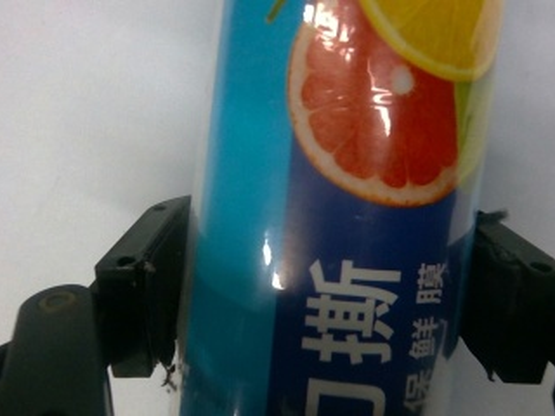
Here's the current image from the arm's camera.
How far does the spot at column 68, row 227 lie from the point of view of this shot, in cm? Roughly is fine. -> About 13 cm
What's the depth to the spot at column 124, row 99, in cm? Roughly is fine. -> About 13 cm
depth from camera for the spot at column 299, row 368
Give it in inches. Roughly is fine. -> About 2 in
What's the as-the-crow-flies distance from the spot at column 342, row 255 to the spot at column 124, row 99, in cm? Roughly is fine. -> About 11 cm
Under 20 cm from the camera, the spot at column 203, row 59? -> Yes
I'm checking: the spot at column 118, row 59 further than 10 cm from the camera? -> Yes
